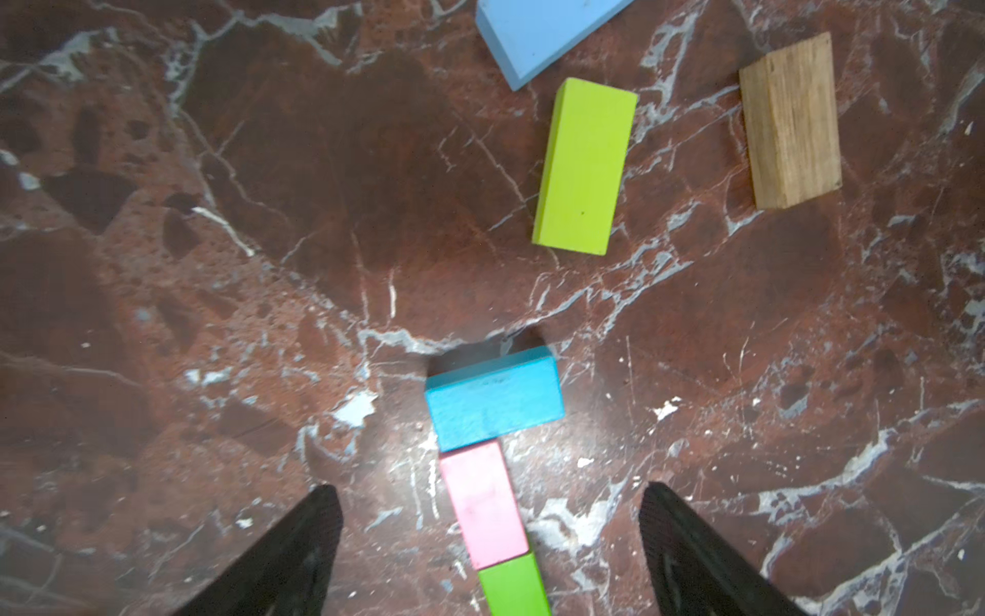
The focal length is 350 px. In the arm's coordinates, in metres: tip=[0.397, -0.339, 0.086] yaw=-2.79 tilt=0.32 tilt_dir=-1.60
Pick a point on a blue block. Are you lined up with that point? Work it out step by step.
Blue block: at (500, 396)
Spot straight below the gripper: (474, 403)
Offset right in the picture ≈ 0.012 m
Offset up in the picture ≈ 0.002 m
Picture right, in the arm's axes = (cos(yaw), sin(yaw)) = (cos(-2.79), sin(-2.79)) = (-0.939, -0.344)
Picture up, in the arm's axes = (-sin(yaw), cos(yaw)) = (0.344, -0.939)
Move = offset right * picture right + offset up * picture up = 0.012 * (-0.939, -0.344) + 0.002 * (0.344, -0.939) = (-0.011, -0.006) m
Goal = tip + move = (0.397, -0.339) + (-0.011, -0.006) = (0.386, -0.345) m
Distance to move = sqrt((-0.011)^2 + (-0.006)^2) = 0.013 m
Lined up (within 0.02 m)? 0.013 < 0.02, so yes
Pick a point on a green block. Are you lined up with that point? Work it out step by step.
Green block: at (593, 110)
Spot straight below the gripper: (474, 403)
Offset right in the picture ≈ 0.048 m
Offset up in the picture ≈ 0.114 m
Picture right, in the arm's axes = (cos(yaw), sin(yaw)) = (cos(-2.79), sin(-2.79)) = (-0.939, -0.344)
Picture up, in the arm's axes = (-sin(yaw), cos(yaw)) = (0.344, -0.939)
Move = offset right * picture right + offset up * picture up = 0.048 * (-0.939, -0.344) + 0.114 * (0.344, -0.939) = (-0.006, -0.124) m
Goal = tip + move = (0.397, -0.339) + (-0.006, -0.124) = (0.391, -0.463) m
Distance to move = sqrt((-0.006)^2 + (-0.124)^2) = 0.124 m
Lined up (within 0.02 m)? 0.124 >= 0.02, so no
